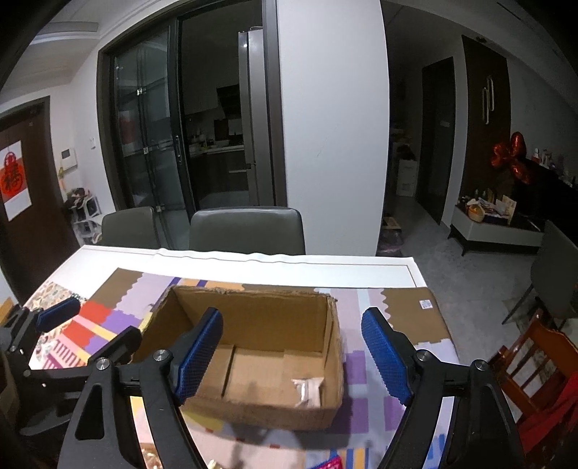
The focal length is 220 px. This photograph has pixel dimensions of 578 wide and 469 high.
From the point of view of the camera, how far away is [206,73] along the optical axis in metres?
2.48

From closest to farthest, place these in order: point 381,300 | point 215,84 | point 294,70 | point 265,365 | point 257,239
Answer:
1. point 265,365
2. point 381,300
3. point 257,239
4. point 294,70
5. point 215,84

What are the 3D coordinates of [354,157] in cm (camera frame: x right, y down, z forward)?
(34.8, -51.2, 114.2)

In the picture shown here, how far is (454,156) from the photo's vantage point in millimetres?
1804

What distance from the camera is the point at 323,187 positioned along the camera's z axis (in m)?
1.26

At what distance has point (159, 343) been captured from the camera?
243 millimetres

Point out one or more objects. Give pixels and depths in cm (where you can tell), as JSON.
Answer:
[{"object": "wooden chair", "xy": [535, 357]}, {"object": "box", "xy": [260, 318], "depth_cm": 30.4}]

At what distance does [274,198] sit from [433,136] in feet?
8.01

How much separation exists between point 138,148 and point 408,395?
6.543 feet

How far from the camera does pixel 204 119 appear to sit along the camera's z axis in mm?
3063

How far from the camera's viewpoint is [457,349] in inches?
38.30

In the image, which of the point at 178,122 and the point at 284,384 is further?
the point at 178,122

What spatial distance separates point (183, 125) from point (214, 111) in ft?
7.44

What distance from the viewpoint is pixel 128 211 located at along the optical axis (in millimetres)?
770

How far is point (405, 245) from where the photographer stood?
6.429ft

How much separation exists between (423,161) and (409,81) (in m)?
1.39

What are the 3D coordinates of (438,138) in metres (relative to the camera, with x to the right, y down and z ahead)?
(1.848, -1.395, 2.133)

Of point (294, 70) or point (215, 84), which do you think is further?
point (215, 84)
